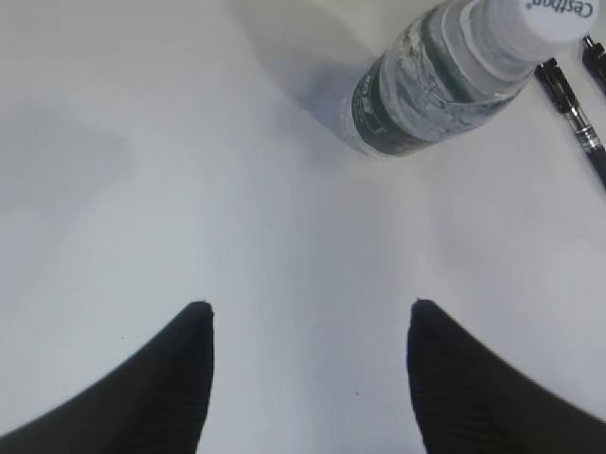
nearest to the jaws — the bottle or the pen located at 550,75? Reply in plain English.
Checking the bottle against the pen located at 550,75, the one nearer my gripper is the bottle.
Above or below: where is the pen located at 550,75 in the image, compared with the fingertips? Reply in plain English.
The pen located at 550,75 appears above the fingertips in the image.
